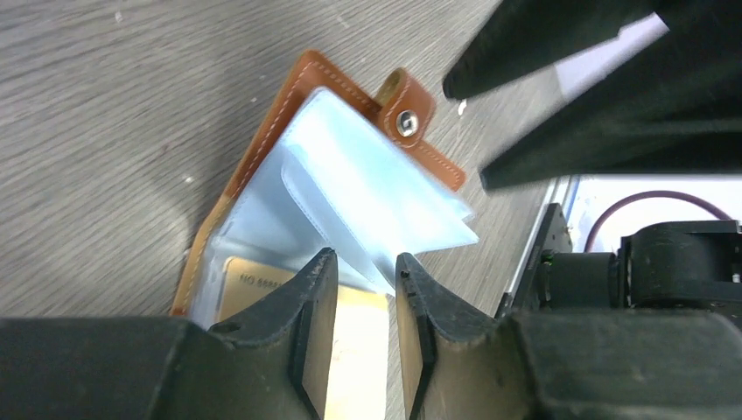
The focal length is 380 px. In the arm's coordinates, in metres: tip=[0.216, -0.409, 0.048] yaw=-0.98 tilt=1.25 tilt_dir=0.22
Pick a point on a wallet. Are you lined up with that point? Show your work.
Wallet: pixel (318, 87)
Going straight down, the gripper lands at: (361, 258)
Error right in the image ~ -0.037 m
Error up in the image ~ 0.053 m
Image right, in the arm's axes = (cos(yaw), sin(yaw)) = (cos(-0.98), sin(-0.98)) = (0.557, -0.830)
Image up, in the arm's axes = (-sin(yaw), cos(yaw)) = (0.830, 0.557)
Move = error right * image right + error up * image up = -0.037 * (0.557, -0.830) + 0.053 * (0.830, 0.557) = (0.023, 0.060) m
Goal = tip + move = (0.216, -0.409) + (0.023, 0.060) = (0.239, -0.349) m
Distance to move = sqrt(0.023**2 + 0.060**2) = 0.064 m
Lined up (within 0.02 m)? 0.064 >= 0.02, so no
